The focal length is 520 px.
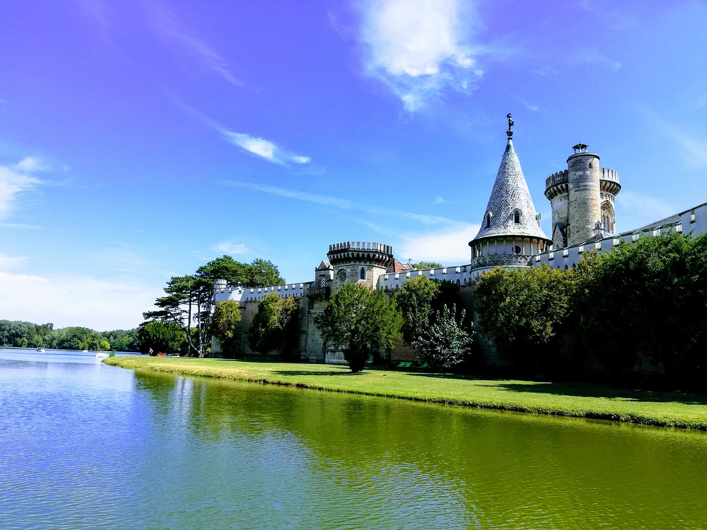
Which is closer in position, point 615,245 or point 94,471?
point 94,471

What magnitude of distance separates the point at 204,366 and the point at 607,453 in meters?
31.5

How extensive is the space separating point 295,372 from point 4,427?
21594mm

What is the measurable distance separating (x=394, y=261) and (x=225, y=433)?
160ft

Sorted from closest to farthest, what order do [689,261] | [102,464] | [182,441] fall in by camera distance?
[102,464]
[182,441]
[689,261]

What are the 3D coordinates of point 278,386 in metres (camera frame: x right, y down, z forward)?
(-3.87, 6.30, 27.05)

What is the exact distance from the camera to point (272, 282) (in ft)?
254

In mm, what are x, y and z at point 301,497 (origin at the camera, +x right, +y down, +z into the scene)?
(-863, 3850, 8641)

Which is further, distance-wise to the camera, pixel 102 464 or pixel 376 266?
pixel 376 266

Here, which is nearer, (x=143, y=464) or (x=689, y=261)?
(x=143, y=464)

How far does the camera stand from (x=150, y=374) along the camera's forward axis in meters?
34.8

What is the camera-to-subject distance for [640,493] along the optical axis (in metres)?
9.26

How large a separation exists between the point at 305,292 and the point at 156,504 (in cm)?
4769

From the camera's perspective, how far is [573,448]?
41.9 feet

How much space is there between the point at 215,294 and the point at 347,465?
192 feet

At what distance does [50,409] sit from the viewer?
56.9 ft

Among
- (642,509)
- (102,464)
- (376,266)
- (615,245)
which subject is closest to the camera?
(642,509)

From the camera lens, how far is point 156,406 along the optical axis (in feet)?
61.2

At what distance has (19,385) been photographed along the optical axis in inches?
998

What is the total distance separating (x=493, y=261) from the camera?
1527 inches

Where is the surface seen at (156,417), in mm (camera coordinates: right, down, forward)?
(-6118, 4732, 16188)

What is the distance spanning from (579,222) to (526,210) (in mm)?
11928

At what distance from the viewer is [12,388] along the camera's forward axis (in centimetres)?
2338
